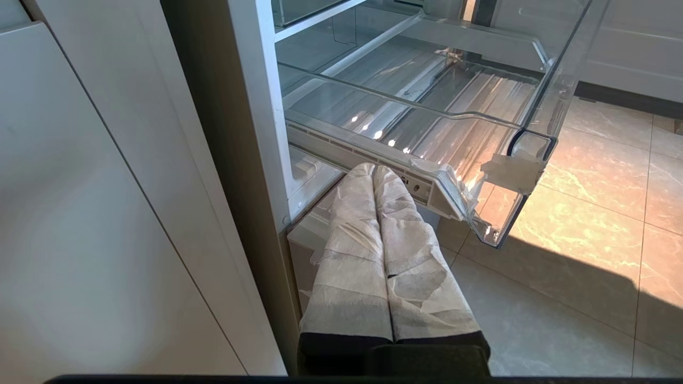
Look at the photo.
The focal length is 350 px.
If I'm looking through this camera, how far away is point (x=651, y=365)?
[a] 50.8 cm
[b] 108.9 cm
b
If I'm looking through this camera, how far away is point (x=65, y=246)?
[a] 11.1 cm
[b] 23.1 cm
b
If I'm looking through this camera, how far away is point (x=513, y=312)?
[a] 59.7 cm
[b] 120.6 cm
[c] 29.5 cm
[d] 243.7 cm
b
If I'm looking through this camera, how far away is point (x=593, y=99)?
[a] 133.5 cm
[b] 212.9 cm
b
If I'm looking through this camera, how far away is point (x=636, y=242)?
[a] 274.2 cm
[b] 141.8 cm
b
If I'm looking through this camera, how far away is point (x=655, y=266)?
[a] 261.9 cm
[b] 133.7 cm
b
